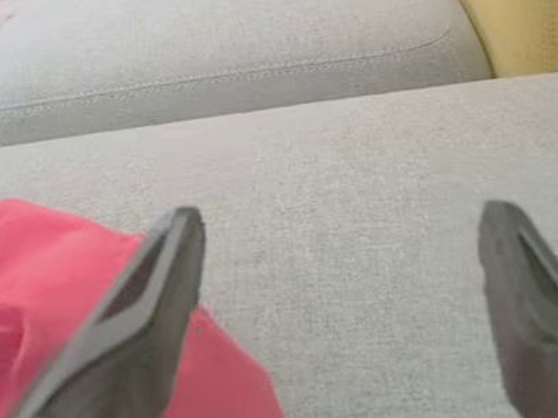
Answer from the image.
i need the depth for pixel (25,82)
67.5 centimetres from the camera.
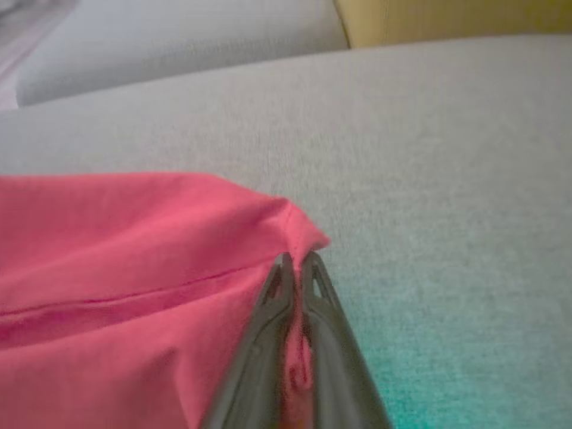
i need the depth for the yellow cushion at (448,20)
36.6 centimetres from the camera.
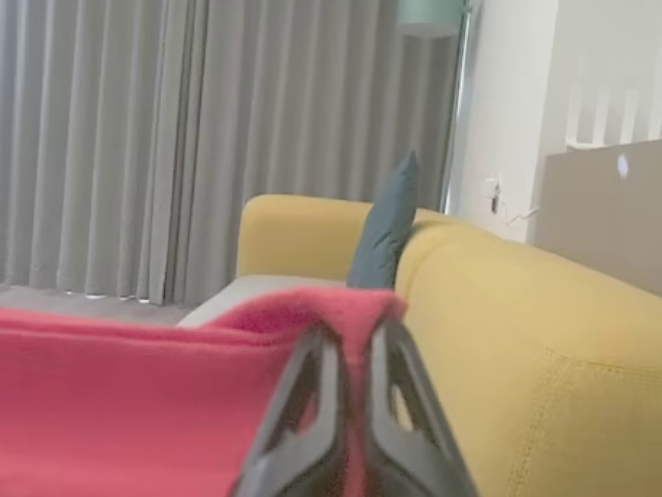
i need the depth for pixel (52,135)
395.5 centimetres from the camera.
